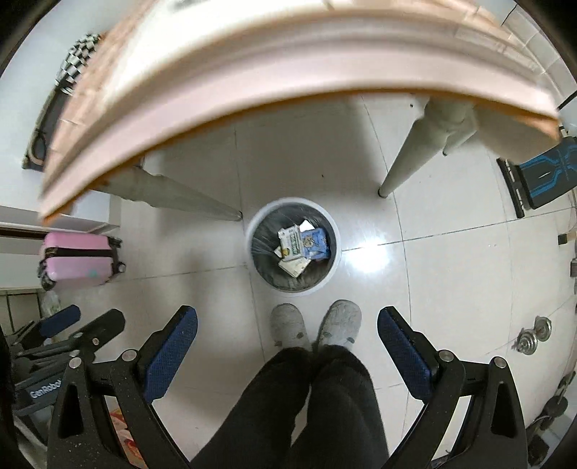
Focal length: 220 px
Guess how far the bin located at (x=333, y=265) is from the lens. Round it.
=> ~53 cm
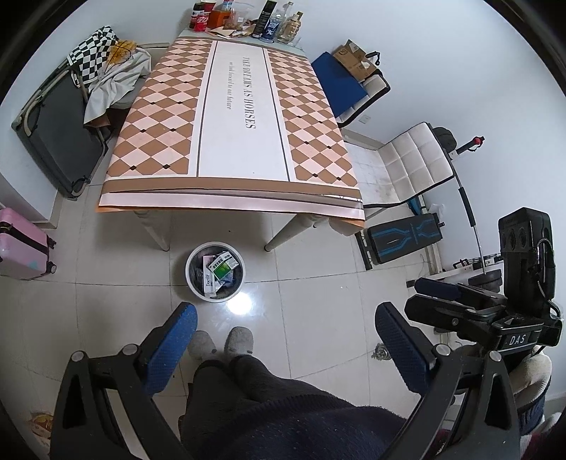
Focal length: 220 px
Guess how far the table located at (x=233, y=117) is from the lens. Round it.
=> ~50 cm
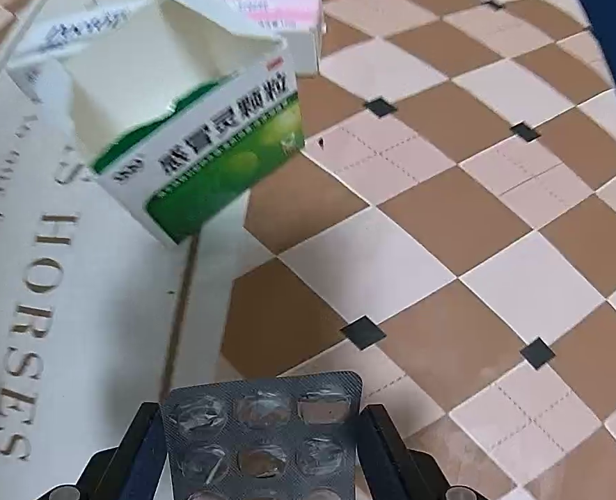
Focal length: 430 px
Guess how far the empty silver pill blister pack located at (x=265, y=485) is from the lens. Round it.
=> ~11 cm
